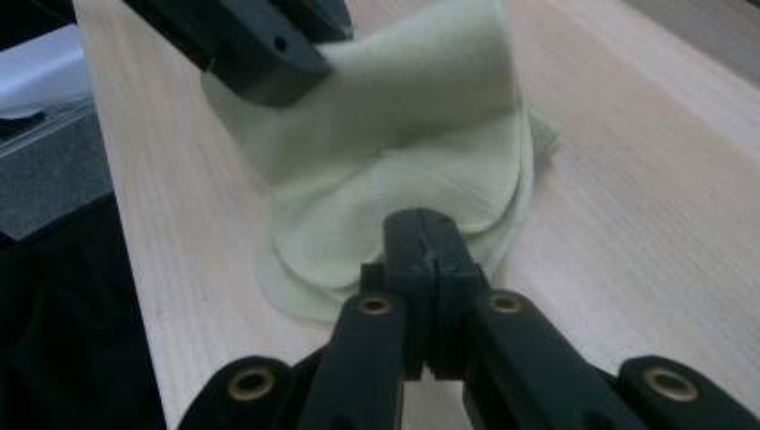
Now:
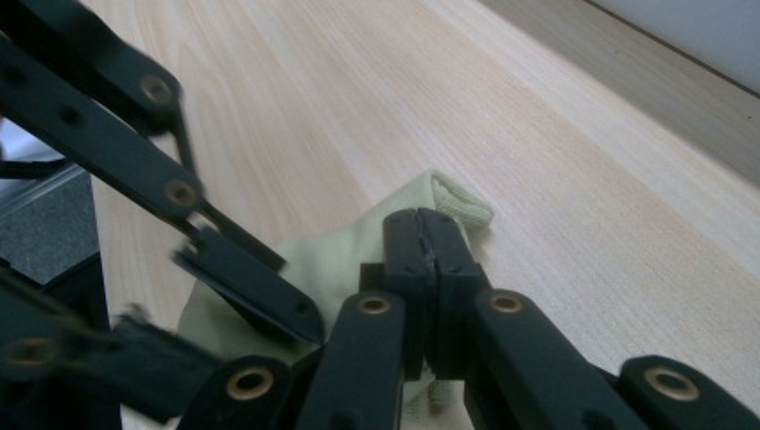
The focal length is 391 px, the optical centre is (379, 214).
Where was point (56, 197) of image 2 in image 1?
[23, 158]
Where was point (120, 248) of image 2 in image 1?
[136, 177]
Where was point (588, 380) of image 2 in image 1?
on the gripper
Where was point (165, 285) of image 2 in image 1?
[190, 215]
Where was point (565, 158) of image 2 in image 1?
[621, 94]
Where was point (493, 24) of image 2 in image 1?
out of view
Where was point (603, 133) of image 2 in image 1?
[659, 71]
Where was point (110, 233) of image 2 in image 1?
[122, 162]
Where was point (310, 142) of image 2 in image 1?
hidden
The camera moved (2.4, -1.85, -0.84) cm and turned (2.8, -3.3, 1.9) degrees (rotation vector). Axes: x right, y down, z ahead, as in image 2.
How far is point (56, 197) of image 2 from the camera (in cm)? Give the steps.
In image 1: (23, 158)
Lens distortion: small
Without the rotation = (23, 158) rotated by (-2.8, 3.3, -1.9) degrees = (63, 190)
Parallax in x = 63 − 56 = 7 px, too small to triangulate
Depth ≈ 105.0 cm
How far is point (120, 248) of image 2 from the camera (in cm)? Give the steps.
In image 1: (136, 177)
Lens distortion: small
Without the rotation = (136, 177) rotated by (-2.8, 3.3, -1.9) degrees = (166, 205)
Parallax in x = 166 − 120 = 46 px
Pixels from centre = 166 − 379 = -213 px
Depth = (focal length × move right − pixels from centre × move ahead) ÷ parallax = (391 × 2.4 − (-213) × (-0.84)) ÷ 46 = (938.4 − 178.92) ÷ 46 = 759.48 ÷ 46 = 16.5 cm
